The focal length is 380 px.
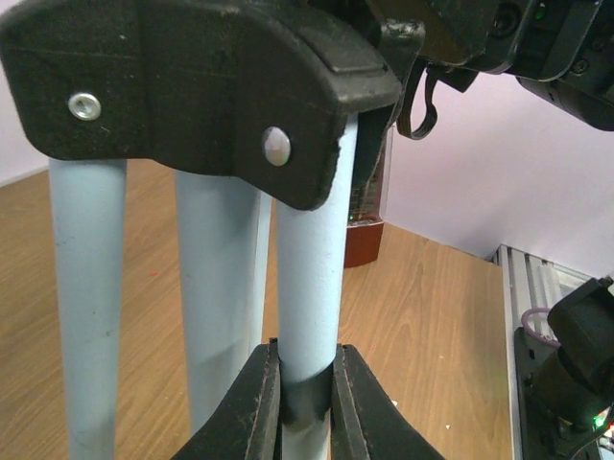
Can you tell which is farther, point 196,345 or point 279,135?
point 196,345

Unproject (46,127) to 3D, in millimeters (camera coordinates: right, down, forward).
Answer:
(-44, -18, 64)

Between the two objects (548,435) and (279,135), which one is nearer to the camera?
(279,135)

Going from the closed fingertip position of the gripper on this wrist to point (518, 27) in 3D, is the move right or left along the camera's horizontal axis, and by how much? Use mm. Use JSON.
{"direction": "right", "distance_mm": 52}

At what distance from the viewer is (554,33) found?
0.100 meters

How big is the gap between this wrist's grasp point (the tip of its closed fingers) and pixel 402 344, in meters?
0.372

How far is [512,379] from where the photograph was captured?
0.425 m

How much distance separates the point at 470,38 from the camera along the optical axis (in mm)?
85

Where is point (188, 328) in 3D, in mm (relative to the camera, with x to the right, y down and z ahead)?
(-32, 26, 102)

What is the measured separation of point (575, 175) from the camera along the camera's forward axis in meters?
0.564

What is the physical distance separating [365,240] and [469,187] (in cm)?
23.9

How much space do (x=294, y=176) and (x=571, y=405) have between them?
17.17 inches

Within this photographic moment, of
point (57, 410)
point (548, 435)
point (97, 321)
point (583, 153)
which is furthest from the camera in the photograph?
point (583, 153)

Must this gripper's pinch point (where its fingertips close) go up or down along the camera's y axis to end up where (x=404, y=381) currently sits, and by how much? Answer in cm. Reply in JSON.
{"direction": "down", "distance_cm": 12.2}

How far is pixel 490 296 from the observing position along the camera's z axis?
0.542m

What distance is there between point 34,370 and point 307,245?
0.370 m

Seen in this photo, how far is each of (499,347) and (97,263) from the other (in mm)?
497

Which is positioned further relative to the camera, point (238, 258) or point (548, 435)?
point (548, 435)

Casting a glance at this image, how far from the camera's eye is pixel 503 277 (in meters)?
0.585

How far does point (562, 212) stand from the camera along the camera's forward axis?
59.6 centimetres

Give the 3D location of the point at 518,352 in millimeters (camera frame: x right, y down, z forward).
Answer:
(259, 144, 453)

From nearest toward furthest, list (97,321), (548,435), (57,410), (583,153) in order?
(97,321)
(57,410)
(548,435)
(583,153)

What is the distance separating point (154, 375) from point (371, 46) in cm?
36.1

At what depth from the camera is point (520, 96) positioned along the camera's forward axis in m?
0.536

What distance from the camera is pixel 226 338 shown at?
0.337ft

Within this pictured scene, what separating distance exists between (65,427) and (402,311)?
14.50 inches

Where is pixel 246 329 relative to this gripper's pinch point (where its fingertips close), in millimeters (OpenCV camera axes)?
(-18, -7, 12)
